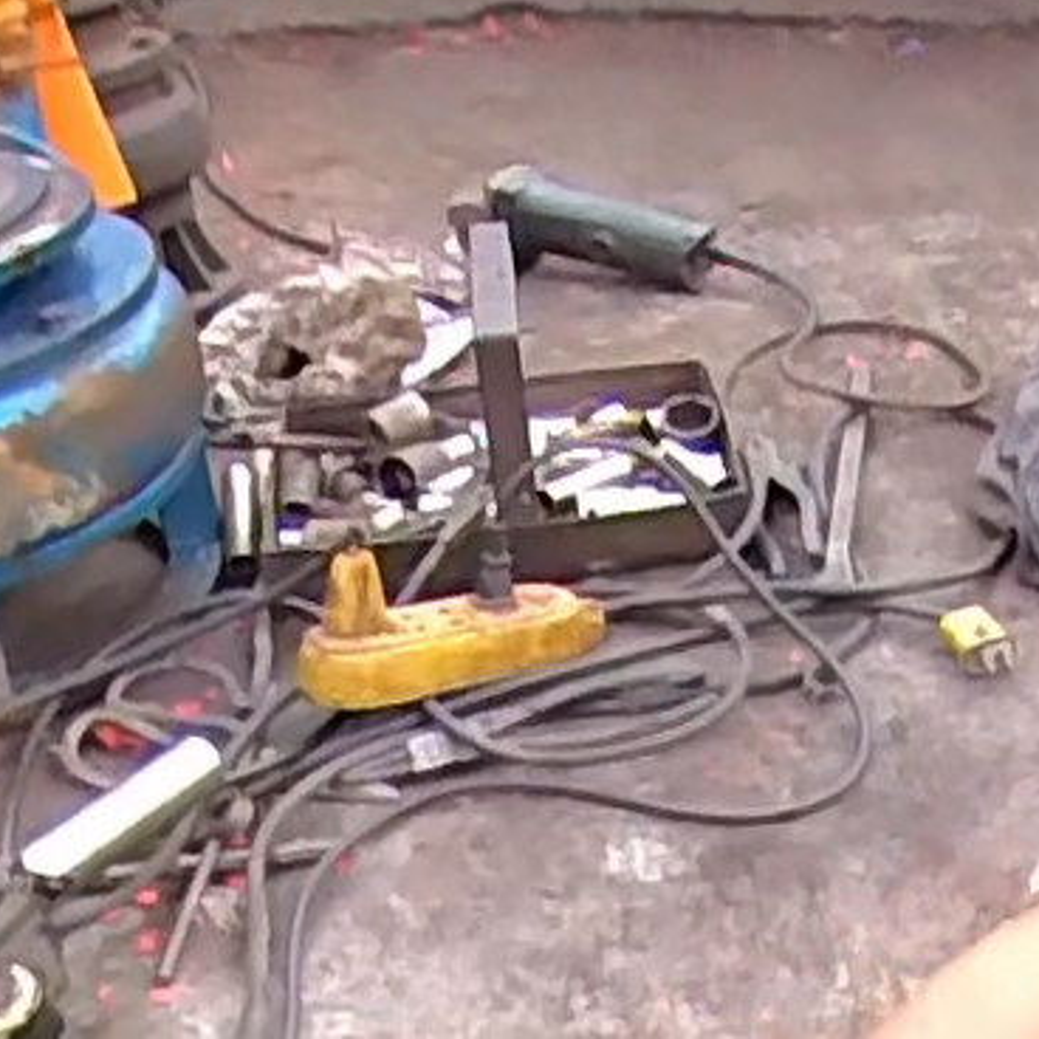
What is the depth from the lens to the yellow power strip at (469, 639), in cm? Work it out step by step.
Edge pixels: (327, 583), (604, 637)
True size across the line of sight ≈ 16.4 cm
Size in the image = sqrt((604 - 327)^2 + (637 - 583)^2) = 282 px
Focal length ≈ 1830 px
Distance from the camera = focal length * true size / size in the image = 1830 * 16.4 / 282 = 106.4 cm
